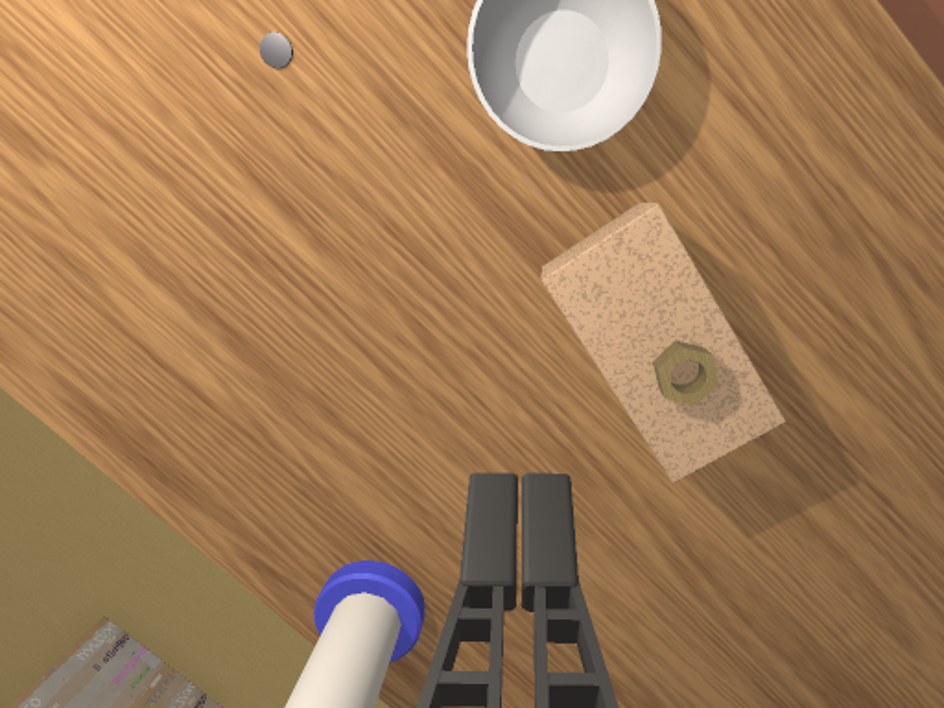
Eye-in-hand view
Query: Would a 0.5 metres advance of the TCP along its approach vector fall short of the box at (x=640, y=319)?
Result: No
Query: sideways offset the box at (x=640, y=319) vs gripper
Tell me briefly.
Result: I'd say 0.071 metres right.
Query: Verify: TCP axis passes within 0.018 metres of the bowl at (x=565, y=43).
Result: No
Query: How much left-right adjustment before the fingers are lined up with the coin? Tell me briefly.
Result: Probably 0.163 metres left.
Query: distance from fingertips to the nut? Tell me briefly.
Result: 0.255 metres, roughly.
